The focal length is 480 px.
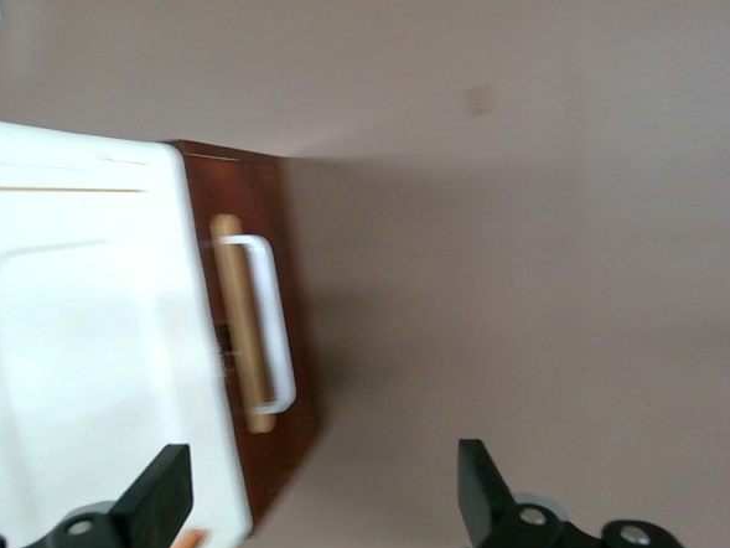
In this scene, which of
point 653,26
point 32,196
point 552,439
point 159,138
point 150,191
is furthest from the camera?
point 159,138

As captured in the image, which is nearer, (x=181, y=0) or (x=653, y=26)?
(x=653, y=26)

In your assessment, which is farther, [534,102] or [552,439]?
[552,439]

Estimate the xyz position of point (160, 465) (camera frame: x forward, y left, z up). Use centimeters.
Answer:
(12.9, 5.5, -5.2)

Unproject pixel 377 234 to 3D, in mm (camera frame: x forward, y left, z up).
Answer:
(555, -14, 45)

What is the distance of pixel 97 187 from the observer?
30.4 centimetres

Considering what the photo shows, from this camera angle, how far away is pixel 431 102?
1.687 ft

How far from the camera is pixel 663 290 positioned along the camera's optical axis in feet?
1.62

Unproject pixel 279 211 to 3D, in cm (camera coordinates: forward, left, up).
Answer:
(54.5, 9.7, 7.1)

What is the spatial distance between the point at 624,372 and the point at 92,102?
0.72 m

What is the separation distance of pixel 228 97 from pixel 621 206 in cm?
45.2

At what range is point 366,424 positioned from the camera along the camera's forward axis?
0.60 m

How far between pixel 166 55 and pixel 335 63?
21.4cm

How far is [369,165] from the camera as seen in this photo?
54.2 centimetres

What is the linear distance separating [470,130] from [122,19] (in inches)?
17.49

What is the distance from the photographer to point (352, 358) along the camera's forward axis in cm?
59.1

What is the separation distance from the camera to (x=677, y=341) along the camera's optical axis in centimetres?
50.1

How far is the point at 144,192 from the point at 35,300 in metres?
0.11

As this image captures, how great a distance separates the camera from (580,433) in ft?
1.78

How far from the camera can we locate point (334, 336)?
0.59 metres

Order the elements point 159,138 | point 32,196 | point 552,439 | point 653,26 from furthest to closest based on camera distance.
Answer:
point 159,138
point 552,439
point 653,26
point 32,196

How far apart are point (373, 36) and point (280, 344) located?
34.1 cm

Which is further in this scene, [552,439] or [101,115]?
[101,115]
